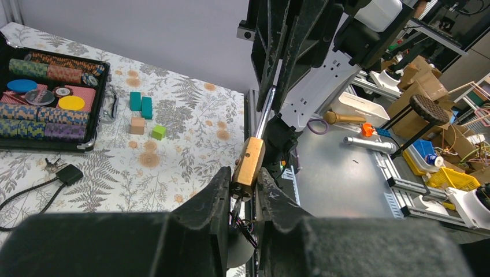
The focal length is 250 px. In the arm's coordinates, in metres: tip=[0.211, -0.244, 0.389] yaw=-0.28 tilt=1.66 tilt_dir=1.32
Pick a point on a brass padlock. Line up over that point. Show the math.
Brass padlock: pixel (249, 164)
Going straight down, the gripper lands at: (242, 172)
Error right in the picture ≈ -0.003 m
Error up in the picture ≈ -0.013 m, ignoring height (the point only appears above the landing spot because of the viewpoint)
Picture right, in the arm's axes = (cos(yaw), sin(yaw)) = (cos(-0.28), sin(-0.28)) = (0.961, -0.276)
Picture up, in the arm's axes = (-sin(yaw), cos(yaw)) = (0.276, 0.961)
Move = error right × picture right + error up × picture up = -0.003 × (0.961, -0.276) + (-0.013) × (0.276, 0.961) = (-0.006, -0.012) m
New position = tip + move = (0.211, -0.244) + (-0.006, -0.012) = (0.205, -0.256) m
Distance to move = √((-0.006)² + (-0.012)²) = 0.013 m
Already lined up (within 0.02 m)? 0.013 < 0.02, so yes
